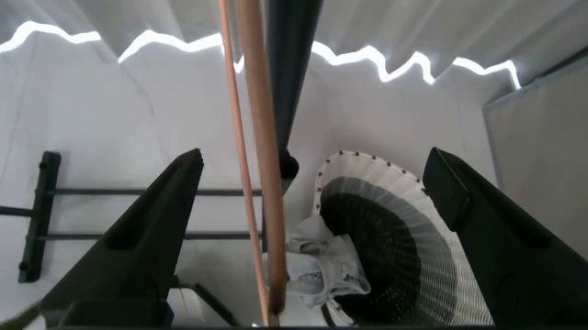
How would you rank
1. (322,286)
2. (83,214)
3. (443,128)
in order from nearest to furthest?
(322,286), (83,214), (443,128)

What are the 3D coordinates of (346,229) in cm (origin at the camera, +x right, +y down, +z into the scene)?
(17.7, 20.3, 94.2)

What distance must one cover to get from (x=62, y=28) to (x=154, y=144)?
0.528 m

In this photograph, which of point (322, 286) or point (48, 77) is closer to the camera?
point (322, 286)

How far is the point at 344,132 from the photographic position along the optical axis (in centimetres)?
112.1

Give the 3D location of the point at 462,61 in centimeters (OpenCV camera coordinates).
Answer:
(70.1, -42.3, 120.5)

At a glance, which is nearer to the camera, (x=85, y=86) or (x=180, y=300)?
(x=180, y=300)

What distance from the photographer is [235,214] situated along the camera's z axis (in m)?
1.009

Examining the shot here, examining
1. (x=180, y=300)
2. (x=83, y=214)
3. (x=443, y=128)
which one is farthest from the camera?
(x=443, y=128)

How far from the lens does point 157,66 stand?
3.603ft

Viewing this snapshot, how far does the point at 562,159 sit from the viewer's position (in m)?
0.927

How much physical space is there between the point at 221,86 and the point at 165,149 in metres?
0.306

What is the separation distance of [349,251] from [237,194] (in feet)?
1.875

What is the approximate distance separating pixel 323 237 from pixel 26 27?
50.51 inches

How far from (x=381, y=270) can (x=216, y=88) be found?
0.851 metres

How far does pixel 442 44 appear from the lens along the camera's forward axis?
1083 mm

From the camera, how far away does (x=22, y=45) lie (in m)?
1.068

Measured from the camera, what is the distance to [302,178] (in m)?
1.069

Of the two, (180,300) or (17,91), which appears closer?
(180,300)

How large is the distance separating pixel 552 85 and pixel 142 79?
141.7 cm

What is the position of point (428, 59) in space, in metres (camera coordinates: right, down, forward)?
(0.547, -0.423, 1.175)

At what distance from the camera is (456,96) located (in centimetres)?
120.2

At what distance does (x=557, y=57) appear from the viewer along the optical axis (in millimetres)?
1047
